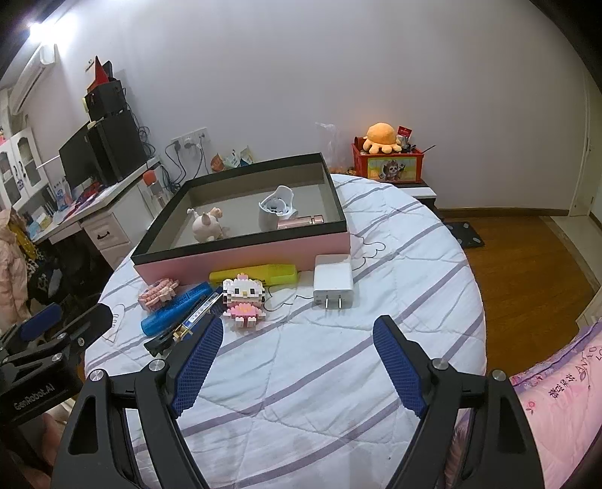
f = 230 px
- Please state how far the white charger seen at (333, 277) has to travel left/right, up/down and forward/back, in directions relative to the camera, to get to the yellow marker seen at (270, 274). Round it.
- Left: 6 centimeters, up: 0 centimeters and forward: 2 centimeters.
- Does the white charger exceed the width that fits between gripper fingers opened to 5 centimeters?
- No.
